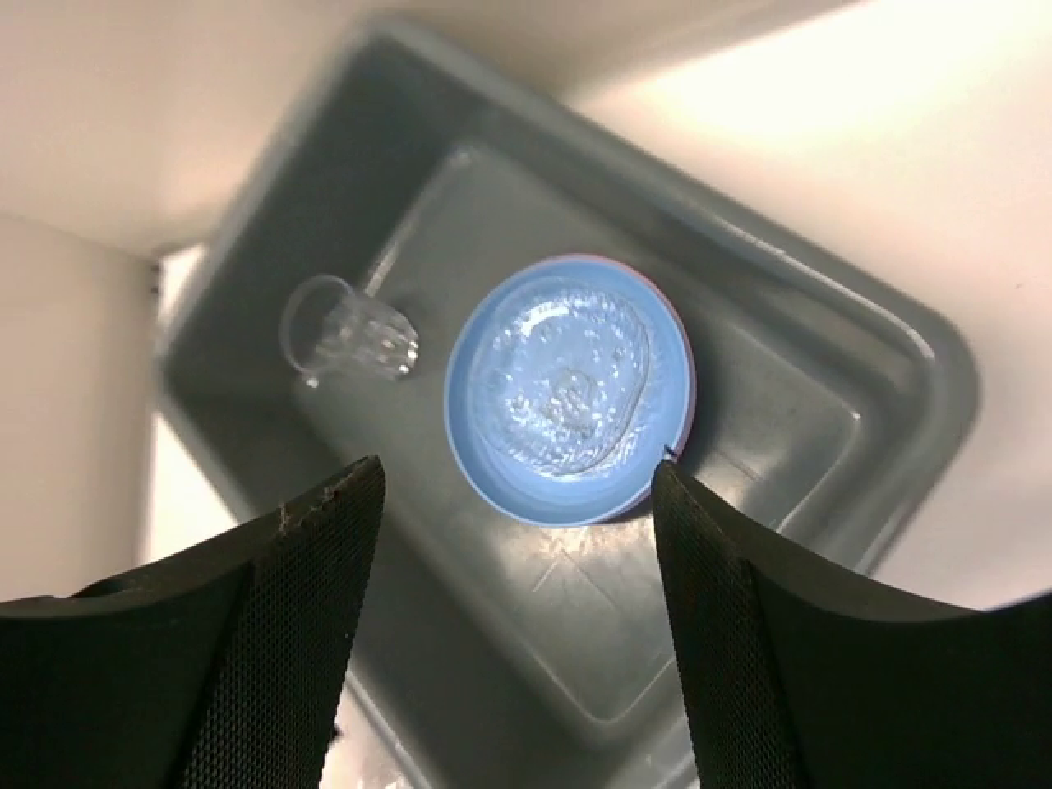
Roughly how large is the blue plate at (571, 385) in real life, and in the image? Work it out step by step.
Physical size ≈ 19.8 cm
Opposite edges: (569, 255), (569, 525)
Apparent size = 525 - 255 = 270 px
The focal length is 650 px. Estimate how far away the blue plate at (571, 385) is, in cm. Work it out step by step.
Depth = focal length * physical size / apparent size = 650 * 19.8 / 270 = 47.7 cm
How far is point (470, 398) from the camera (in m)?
0.524
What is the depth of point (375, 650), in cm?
42.0
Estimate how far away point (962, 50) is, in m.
0.428
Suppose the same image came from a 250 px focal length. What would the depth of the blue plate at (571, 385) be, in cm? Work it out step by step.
Depth = focal length * physical size / apparent size = 250 * 19.8 / 270 = 18.3 cm
